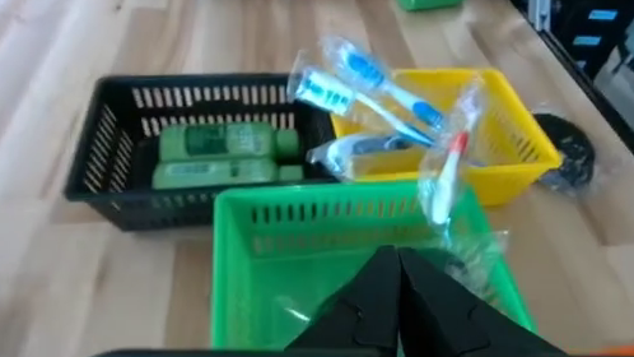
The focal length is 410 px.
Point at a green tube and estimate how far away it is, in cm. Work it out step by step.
Position in the image: (229, 140)
Edge pixels: (159, 143), (298, 139)
Size in the image = √((298 - 159)² + (143 - 139)²) = 139 px
Physical size ≈ 9.8 cm
Depth = focal length × physical size / size in the image = 410 × 9.8 / 139 = 28.9 cm
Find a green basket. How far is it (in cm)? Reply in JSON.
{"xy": [299, 235], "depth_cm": 26.4}
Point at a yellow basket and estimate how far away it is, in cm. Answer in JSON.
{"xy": [523, 153], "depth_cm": 31.5}
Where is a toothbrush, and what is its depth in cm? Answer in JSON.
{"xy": [359, 65], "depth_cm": 25.6}
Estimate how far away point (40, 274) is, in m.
0.245
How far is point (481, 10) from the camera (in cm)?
55.1
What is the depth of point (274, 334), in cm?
23.8
